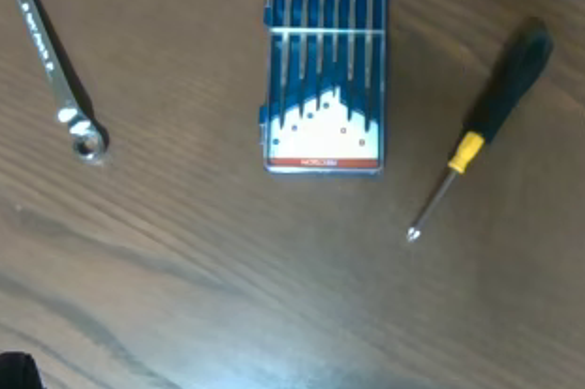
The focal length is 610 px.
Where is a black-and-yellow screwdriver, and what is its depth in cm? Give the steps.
Pixel: (529, 51)
Endpoints: (411, 241), (544, 27)
Apparent size = sqrt((544 - 411)**2 + (241 - 27)**2) = 252 px
Actual size ~ 15.7 cm
Distance = focal length * actual size / apparent size = 610 * 15.7 / 252 = 38.0 cm
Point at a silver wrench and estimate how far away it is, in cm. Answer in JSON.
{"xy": [89, 145], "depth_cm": 37.1}
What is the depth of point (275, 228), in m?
0.366
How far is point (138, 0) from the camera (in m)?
0.386
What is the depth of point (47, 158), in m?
0.371
